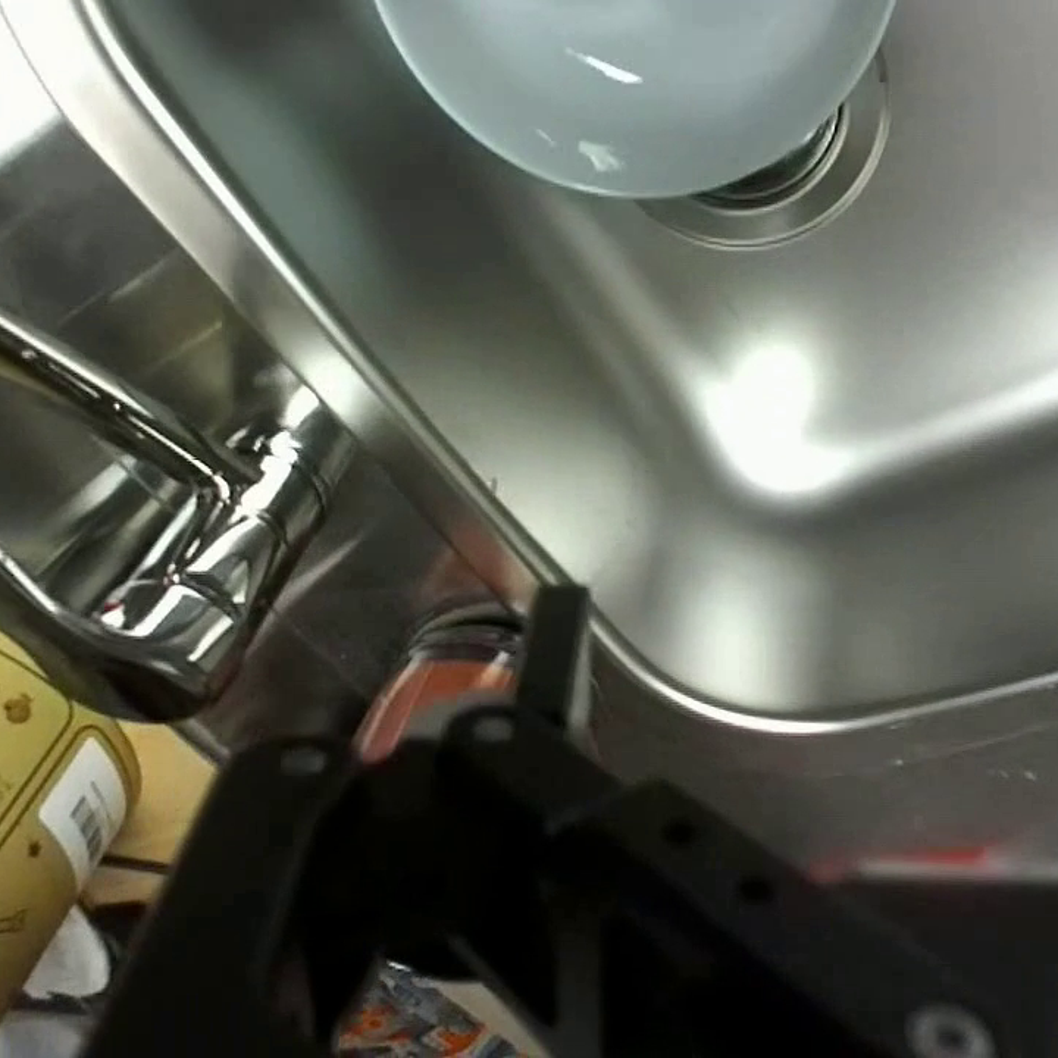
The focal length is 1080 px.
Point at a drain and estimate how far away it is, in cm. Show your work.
Location: (792, 196)
Edge pixels: (692, 239), (887, 116)
Size in the image = sqrt((887 - 692)^2 + (239 - 116)^2) = 231 px
Actual size: about 9.4 cm
Depth = focal length * actual size / size in the image = 1080 * 9.4 / 231 = 43.9 cm
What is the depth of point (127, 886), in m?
0.567
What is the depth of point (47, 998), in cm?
64.6
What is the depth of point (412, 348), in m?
0.414
